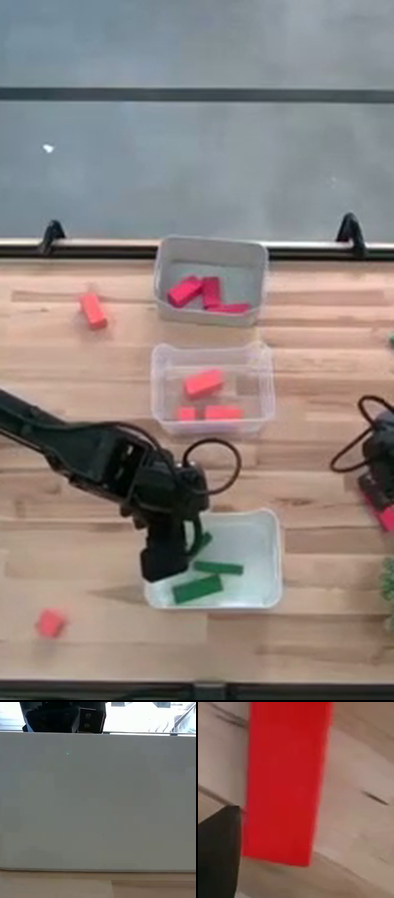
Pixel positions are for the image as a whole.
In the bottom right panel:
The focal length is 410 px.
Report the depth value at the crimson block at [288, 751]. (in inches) 5.9 inches
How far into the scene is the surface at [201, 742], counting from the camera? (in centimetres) 17.2 centimetres
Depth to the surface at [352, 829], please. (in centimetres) 18.4 centimetres
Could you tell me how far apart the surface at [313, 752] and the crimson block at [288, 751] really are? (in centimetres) 0.9 centimetres
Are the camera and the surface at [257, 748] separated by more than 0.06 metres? yes
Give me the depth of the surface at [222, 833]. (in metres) 0.089 metres
